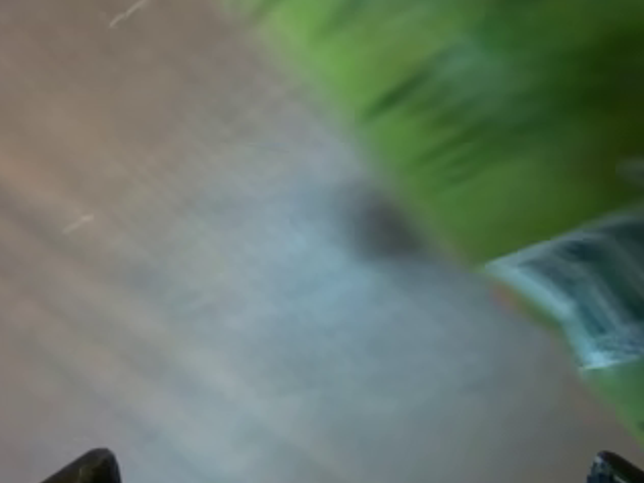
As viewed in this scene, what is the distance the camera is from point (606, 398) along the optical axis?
0.111m

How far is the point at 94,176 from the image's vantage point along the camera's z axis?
0.142 meters

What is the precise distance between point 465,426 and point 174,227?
0.071 metres

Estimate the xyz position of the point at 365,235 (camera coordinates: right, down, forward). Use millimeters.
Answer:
(8, -1, 119)

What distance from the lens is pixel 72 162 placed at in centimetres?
14.3

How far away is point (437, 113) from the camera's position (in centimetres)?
10.5

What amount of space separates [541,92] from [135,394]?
0.119 meters

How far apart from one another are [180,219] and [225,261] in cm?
1.3

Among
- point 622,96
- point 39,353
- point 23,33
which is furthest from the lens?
point 39,353

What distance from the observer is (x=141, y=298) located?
150mm

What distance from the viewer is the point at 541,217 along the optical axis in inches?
4.09

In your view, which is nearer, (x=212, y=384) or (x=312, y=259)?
(x=312, y=259)

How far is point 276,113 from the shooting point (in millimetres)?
118

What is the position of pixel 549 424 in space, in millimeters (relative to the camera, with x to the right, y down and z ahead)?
(41, 33, 118)

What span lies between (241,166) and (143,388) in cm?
6.8

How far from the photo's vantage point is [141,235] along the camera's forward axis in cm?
14.3

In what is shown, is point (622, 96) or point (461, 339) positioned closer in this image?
point (622, 96)

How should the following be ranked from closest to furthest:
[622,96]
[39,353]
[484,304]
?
[622,96], [484,304], [39,353]

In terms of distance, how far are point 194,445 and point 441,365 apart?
0.071 meters

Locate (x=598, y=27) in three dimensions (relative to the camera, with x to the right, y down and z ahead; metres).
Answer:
(0.039, -0.030, 0.090)

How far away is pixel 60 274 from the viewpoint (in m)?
0.159

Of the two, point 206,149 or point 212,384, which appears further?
point 212,384

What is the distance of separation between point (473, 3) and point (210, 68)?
49 mm
